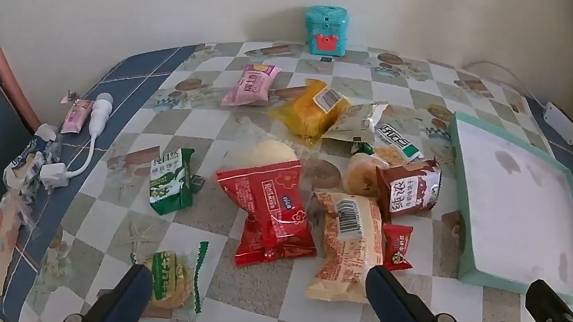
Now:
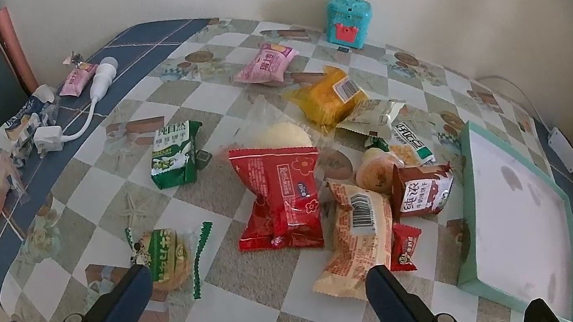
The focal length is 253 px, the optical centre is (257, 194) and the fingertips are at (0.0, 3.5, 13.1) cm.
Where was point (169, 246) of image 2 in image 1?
[170, 267]
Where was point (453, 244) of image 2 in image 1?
[450, 237]
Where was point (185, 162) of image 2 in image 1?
[180, 188]
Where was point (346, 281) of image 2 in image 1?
[337, 285]
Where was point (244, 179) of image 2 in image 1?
[234, 198]
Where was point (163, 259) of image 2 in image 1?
[165, 279]
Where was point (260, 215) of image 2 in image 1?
[252, 231]
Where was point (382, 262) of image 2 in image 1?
[374, 263]
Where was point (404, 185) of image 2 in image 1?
[389, 185]
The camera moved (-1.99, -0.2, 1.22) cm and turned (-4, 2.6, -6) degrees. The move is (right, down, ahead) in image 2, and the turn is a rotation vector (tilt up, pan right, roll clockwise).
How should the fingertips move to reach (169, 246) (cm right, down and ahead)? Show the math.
Match in image 1: (170, 267)
Lens distortion: too large to triangulate
Depth ≈ 19.0 cm
Right of the camera ≈ -7.0 cm
Down from the camera ≈ 4.1 cm
From the fingertips = (right, down, depth) − fingertips = (-7.0, 4.1, 19.0) − (0.0, 3.5, 13.1) = (-7.0, 0.6, 5.9) cm
Between the fingers? no
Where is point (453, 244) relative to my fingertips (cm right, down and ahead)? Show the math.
Match in image 1: (450, 237)
Lens distortion: too large to triangulate
Depth ≈ 19.8 cm
Right of the camera ≈ 20.0 cm
Down from the camera ≈ 5.1 cm
From the fingertips = (right, down, depth) − fingertips = (20.0, 5.1, 19.8) − (0.0, 3.5, 13.1) = (20.0, 1.6, 6.7) cm
Between the fingers? no
